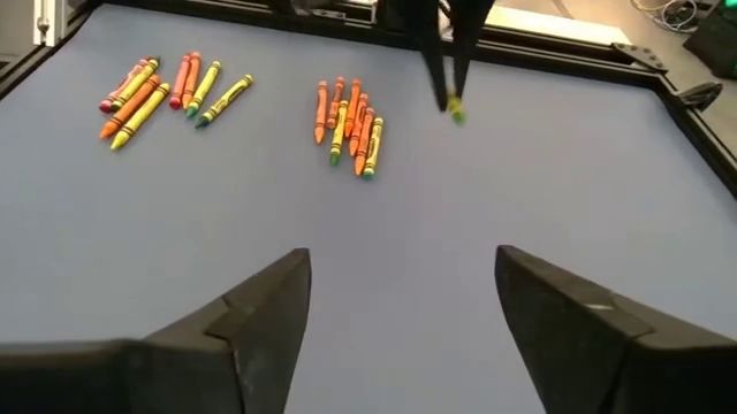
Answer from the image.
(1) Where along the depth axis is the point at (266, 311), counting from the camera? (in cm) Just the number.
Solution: 7.1
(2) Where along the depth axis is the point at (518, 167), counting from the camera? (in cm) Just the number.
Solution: 36.6
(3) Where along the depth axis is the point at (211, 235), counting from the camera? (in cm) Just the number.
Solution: 27.1
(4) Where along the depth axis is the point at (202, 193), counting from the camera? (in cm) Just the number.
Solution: 29.2
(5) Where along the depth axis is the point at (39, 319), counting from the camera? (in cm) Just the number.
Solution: 21.9
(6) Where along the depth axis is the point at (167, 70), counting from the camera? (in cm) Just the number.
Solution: 38.3
